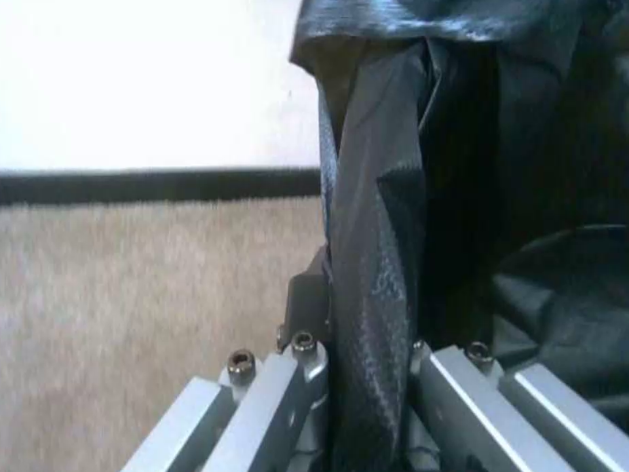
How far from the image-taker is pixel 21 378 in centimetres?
43.2

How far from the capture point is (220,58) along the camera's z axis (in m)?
0.483

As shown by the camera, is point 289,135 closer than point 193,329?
No

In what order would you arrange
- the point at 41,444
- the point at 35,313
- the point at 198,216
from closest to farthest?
the point at 41,444 < the point at 35,313 < the point at 198,216

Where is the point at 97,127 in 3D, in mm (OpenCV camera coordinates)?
(-335, -125, 507)

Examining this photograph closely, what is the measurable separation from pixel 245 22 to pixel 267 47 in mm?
40

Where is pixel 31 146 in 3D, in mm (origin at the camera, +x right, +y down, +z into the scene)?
(-435, -104, 504)

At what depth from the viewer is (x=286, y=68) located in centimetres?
50.9

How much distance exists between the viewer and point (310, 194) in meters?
0.658

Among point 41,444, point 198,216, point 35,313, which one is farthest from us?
point 198,216

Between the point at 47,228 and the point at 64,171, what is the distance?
7.8cm

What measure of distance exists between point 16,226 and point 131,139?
0.219 meters

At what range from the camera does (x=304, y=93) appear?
0.541m

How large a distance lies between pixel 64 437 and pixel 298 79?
0.485 meters

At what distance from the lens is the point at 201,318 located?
50.4 centimetres

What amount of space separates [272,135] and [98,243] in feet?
1.045

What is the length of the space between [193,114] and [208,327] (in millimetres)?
252

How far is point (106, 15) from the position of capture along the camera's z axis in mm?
425

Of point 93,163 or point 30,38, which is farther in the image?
point 93,163

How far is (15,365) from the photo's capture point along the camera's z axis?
43.8 cm

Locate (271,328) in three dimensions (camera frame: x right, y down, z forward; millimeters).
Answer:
(-67, 108, 513)

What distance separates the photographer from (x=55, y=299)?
0.487 metres
